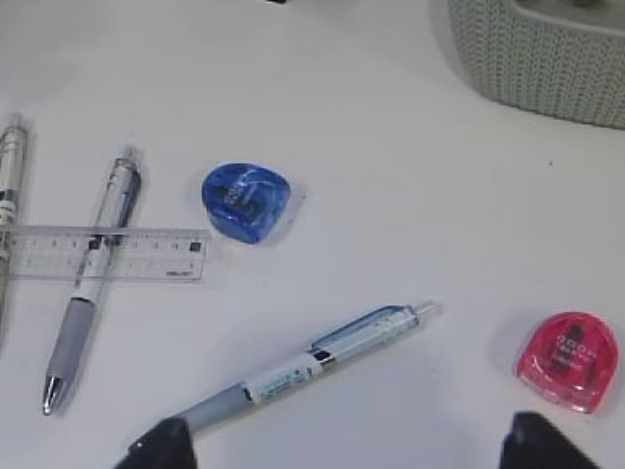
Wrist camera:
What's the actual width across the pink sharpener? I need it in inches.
1.5 inches
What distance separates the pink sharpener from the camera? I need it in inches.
13.3 inches
